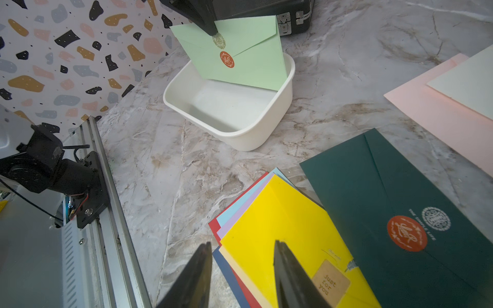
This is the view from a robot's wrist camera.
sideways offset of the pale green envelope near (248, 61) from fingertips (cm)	right by 0.6
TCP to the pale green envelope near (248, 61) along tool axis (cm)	23.4
